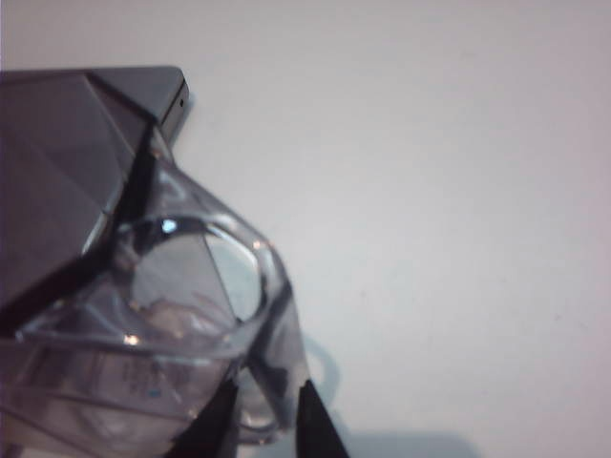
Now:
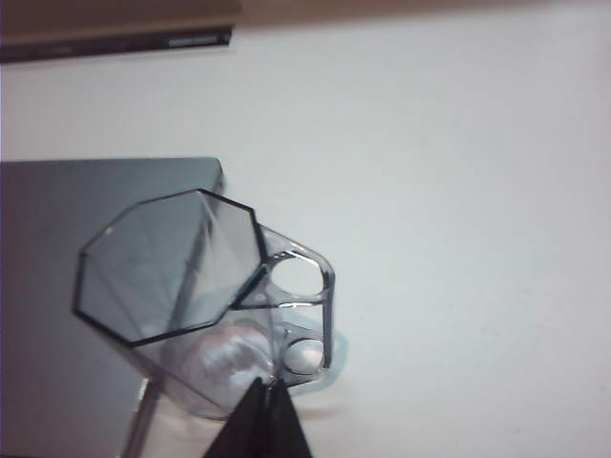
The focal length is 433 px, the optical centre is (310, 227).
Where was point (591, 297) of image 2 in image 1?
out of view
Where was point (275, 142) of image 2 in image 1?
[263, 52]
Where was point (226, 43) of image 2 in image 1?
out of view
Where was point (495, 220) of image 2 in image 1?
[572, 155]
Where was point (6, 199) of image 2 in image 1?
out of view
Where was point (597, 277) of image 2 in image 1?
out of view
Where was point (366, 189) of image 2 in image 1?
[381, 110]
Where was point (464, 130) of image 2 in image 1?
[525, 33]
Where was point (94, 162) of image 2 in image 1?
[24, 73]
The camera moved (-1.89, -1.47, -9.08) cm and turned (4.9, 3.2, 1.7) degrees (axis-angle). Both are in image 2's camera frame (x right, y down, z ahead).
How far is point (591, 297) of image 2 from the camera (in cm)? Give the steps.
Same point in image 1: out of view, so can't triangulate
Estimated depth: about 25.7 cm
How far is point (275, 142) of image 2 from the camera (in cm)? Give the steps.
Same point in image 1: (263, 52)
Lens distortion: small
Corrected for the turn = (263, 52) rotated by (-4.9, -3.2, -1.7) degrees = (236, 94)
Parallax in y = 94 - 142 = -48 px
Pixels from centre = 94 - 227 = -133 px
Depth = (focal length * move down - pixels from centre * move ahead) / parallax = (433 * (-1.47) - (-133) * (-9.08)) / (-48) = (-636.51 - 1207.64) / (-48) = -1844.15 / (-48) = 38.4 cm
